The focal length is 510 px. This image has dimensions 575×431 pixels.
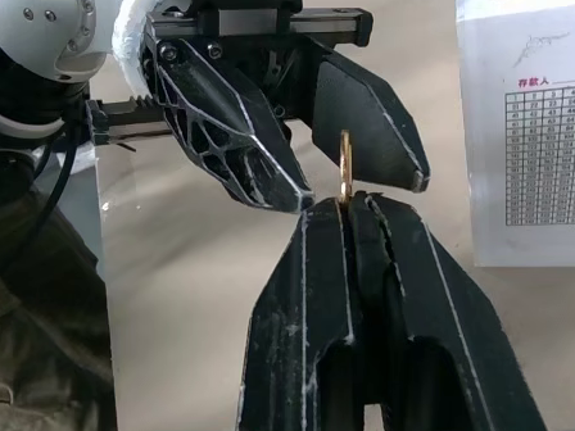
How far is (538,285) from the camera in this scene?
9.77 inches

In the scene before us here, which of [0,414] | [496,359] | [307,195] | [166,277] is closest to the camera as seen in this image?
[496,359]

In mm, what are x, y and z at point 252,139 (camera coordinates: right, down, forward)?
(-8, -18, 117)

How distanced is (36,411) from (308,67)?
714 millimetres

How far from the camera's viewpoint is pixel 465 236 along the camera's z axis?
0.276m

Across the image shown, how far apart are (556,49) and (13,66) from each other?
25.0cm

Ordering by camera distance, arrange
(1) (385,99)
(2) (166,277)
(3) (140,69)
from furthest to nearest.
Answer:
(2) (166,277) → (3) (140,69) → (1) (385,99)

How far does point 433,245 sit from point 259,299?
26 mm

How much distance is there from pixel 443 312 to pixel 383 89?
9.0 cm

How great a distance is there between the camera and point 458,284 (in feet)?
0.221

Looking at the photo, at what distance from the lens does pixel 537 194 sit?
22.3 centimetres

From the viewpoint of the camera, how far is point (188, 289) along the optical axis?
1.023 ft

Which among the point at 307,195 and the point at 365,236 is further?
the point at 307,195

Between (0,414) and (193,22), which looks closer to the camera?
(193,22)

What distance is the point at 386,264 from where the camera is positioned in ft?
0.236

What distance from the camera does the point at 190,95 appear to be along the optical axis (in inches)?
5.44

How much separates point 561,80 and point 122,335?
263mm

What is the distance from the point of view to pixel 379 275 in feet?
0.233

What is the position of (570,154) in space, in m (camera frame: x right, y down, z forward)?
(0.115, -0.025, 0.203)

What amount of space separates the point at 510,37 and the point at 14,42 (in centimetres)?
22.4

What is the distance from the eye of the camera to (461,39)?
0.179 m

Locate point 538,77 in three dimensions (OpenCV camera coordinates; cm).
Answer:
(9.3, -5.1, 18.3)

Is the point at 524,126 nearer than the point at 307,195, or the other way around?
the point at 307,195
